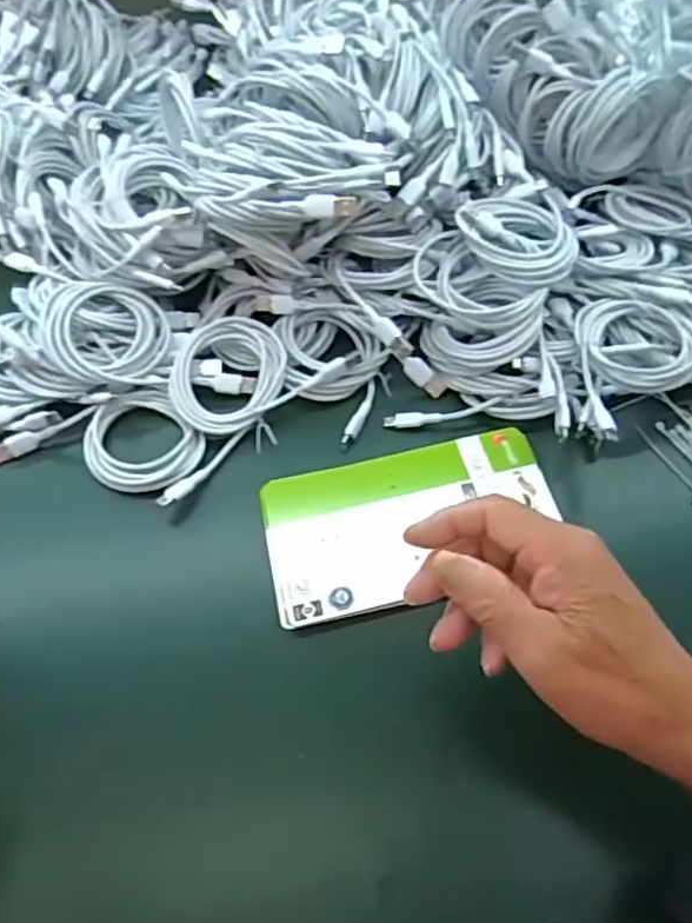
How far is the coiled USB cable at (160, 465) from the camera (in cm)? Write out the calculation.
Edge pixels: (82, 442), (206, 442)
Physical size: about 8.6 cm
Apparent size = 206 - 82 = 124 px
Focal length: about 700 px
Distance from the camera = focal length * physical size / apparent size = 700 * 8.6 / 124 = 48.5 cm
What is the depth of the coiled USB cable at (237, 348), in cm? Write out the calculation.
Edge pixels: (168, 379), (285, 378)
Physical size: about 8.6 cm
Apparent size = sqrt((285 - 168)^2 + (379 - 378)^2) = 117 px
Distance from the camera = focal length * physical size / apparent size = 700 * 8.6 / 117 = 51.5 cm
